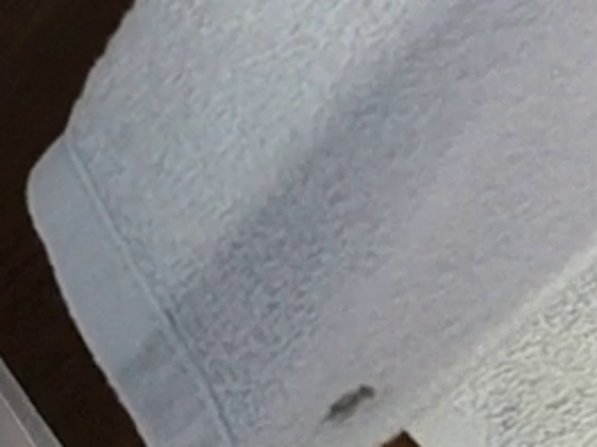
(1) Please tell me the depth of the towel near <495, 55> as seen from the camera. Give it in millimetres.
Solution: Roughly 147 mm.
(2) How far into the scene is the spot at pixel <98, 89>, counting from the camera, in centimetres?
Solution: Roughly 18.7 cm.
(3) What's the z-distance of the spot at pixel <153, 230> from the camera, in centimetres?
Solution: Approximately 18.4 cm.
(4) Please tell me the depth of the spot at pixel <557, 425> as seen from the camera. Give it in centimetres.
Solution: 15.7 cm, roughly.
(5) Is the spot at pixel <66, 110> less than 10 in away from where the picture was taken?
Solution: Yep.
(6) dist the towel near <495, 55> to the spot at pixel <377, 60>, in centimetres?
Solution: 2.5 cm
